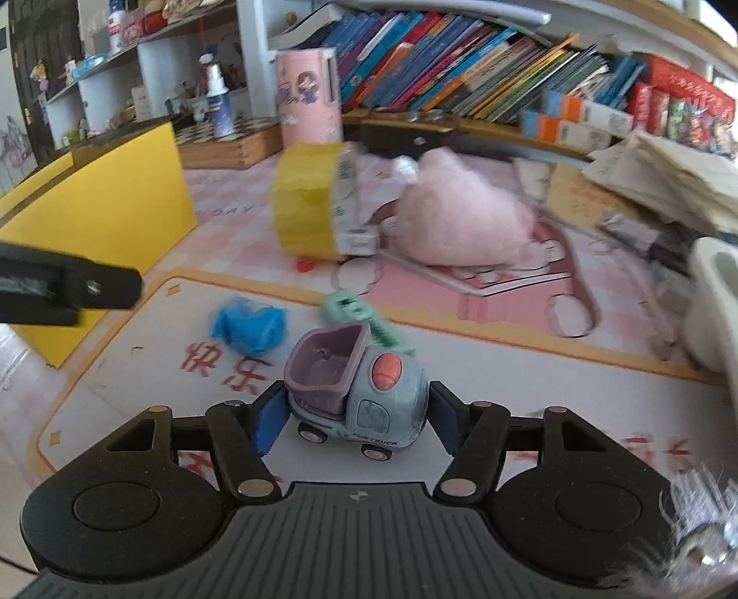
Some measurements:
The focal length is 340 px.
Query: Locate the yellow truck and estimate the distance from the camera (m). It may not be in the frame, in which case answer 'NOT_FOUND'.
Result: NOT_FOUND
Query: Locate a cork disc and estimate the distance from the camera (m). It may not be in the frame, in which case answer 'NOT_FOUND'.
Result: NOT_FOUND
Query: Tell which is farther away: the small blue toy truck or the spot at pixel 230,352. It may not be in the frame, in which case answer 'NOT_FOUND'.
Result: spot at pixel 230,352
